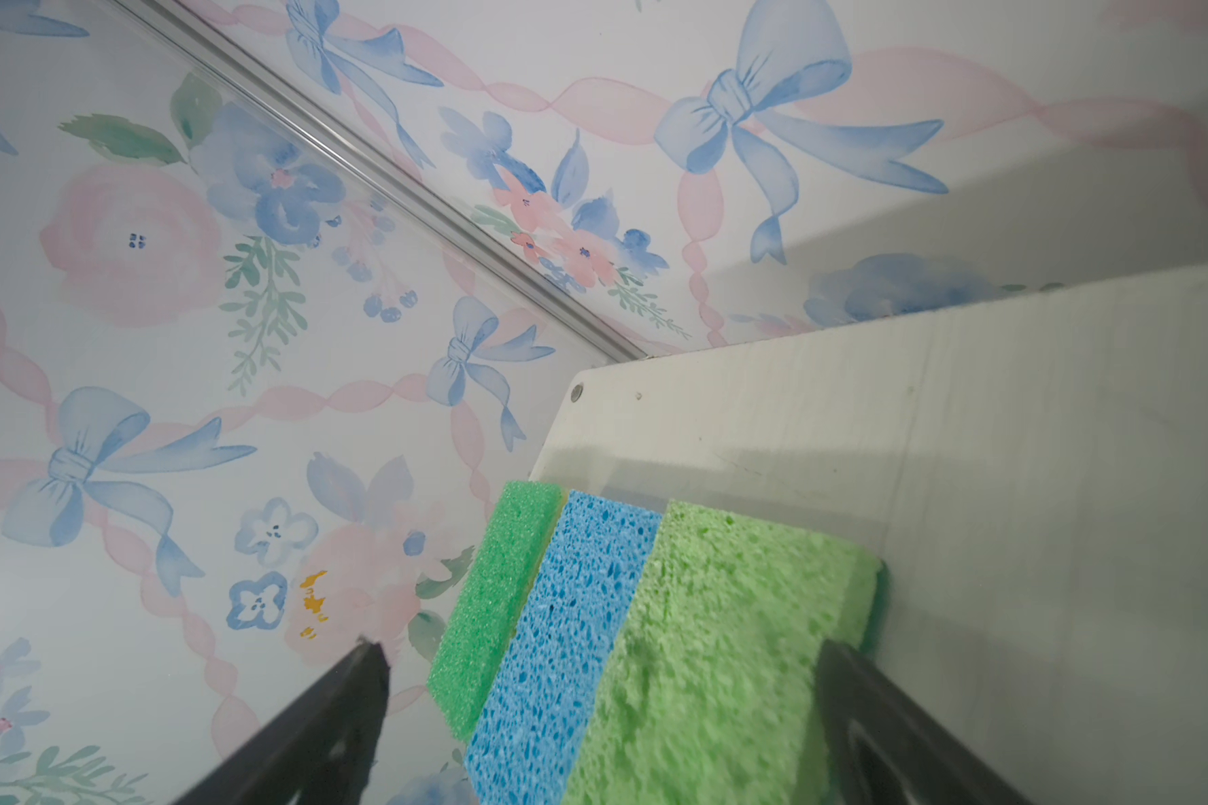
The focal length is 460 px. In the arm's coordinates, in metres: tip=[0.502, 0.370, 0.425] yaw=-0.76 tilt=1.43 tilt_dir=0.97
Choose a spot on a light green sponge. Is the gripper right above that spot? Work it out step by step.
Light green sponge: pixel (705, 729)
Where the gripper would land: (720, 719)
Gap right in the picture ≈ -0.005 m
Gap up in the picture ≈ -0.001 m
Picture right, in the arm's axes = (cos(yaw), sin(yaw)) = (cos(-0.76), sin(-0.76)) = (0.725, -0.689)
Picture up, in the arm's axes = (-sin(yaw), cos(yaw)) = (0.689, 0.725)
Move = gap right * picture right + gap up * picture up = -0.005 * (0.725, -0.689) + (-0.001) * (0.689, 0.725) = (-0.004, 0.003) m
Target = tip + move = (0.502, 0.370) + (-0.004, 0.003) = (0.498, 0.373) m
Length of the move = sqrt((-0.004)^2 + 0.003^2) = 0.005 m
Lined up (within 0.02 m)? 0.005 < 0.02, so yes
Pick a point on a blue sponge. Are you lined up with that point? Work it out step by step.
Blue sponge: pixel (538, 709)
Where the gripper would land: (720, 719)
Gap right in the picture ≈ -0.086 m
Gap up in the picture ≈ 0.026 m
Picture right, in the arm's axes = (cos(yaw), sin(yaw)) = (cos(-0.76), sin(-0.76)) = (0.725, -0.689)
Picture up, in the arm's axes = (-sin(yaw), cos(yaw)) = (0.689, 0.725)
Move = gap right * picture right + gap up * picture up = -0.086 * (0.725, -0.689) + 0.026 * (0.689, 0.725) = (-0.044, 0.078) m
Target = tip + move = (0.502, 0.370) + (-0.044, 0.078) = (0.458, 0.448) m
Length of the move = sqrt((-0.044)^2 + 0.078^2) = 0.090 m
Lined up (within 0.02 m)? 0.090 >= 0.02, so no
